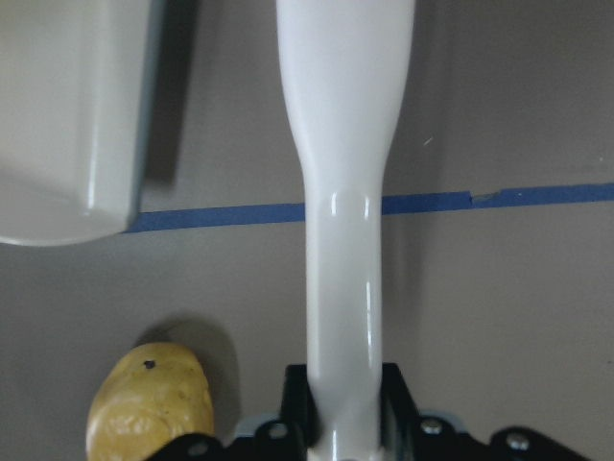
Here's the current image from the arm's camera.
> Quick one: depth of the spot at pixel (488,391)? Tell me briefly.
It's about 27.6 centimetres away.
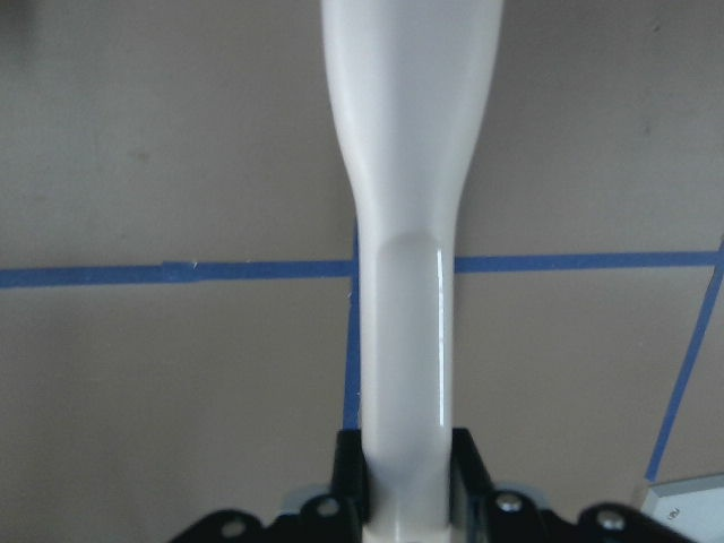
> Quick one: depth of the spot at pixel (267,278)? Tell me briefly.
It's about 28.1 centimetres away.
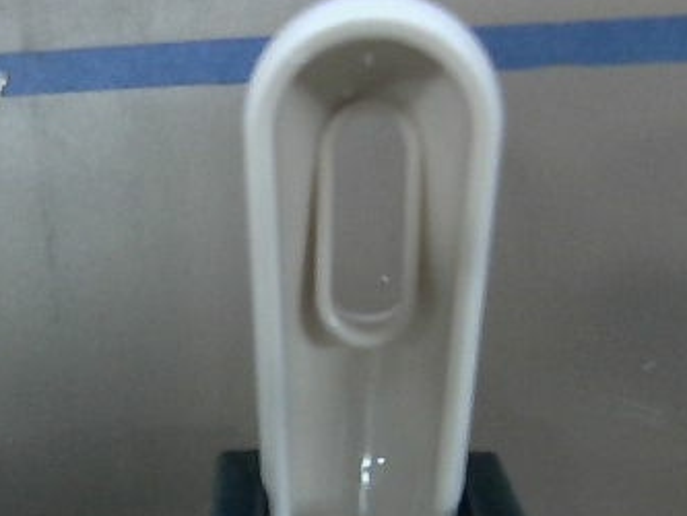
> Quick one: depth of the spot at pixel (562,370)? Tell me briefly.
It's about 21.8 centimetres away.
